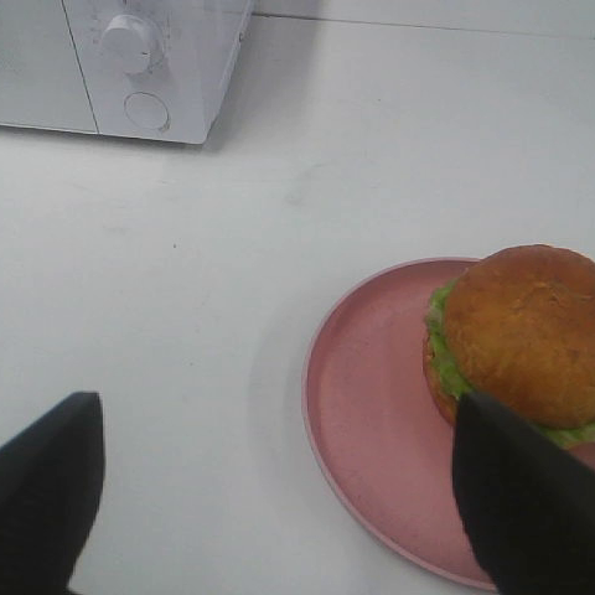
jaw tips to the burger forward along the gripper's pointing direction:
169 millimeters
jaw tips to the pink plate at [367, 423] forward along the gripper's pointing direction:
207 millimeters
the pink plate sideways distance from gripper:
Right by 55 millimeters
